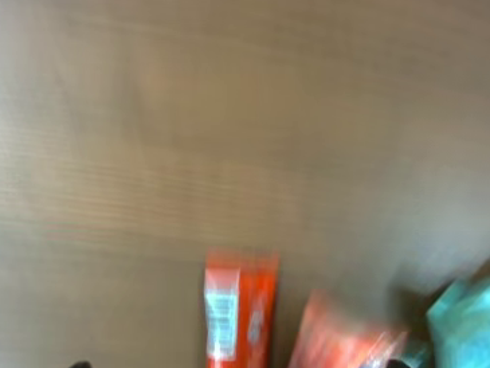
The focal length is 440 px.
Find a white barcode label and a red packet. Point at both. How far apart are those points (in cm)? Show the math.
White barcode label: pixel (220, 301), depth: about 20.7 cm
Red packet: pixel (238, 276), depth: about 20.9 cm
Difference across the image: about 1.4 cm
Depth difference = 20.9 - 20.7 = 0.2 cm
Total distance = sqrt(difference across the image^2 + depth difference^2) = sqrt(1.4^2 + 0.2^2) = 1.4 cm
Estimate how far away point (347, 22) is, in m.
0.21
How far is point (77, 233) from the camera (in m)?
0.20
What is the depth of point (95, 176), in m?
0.20
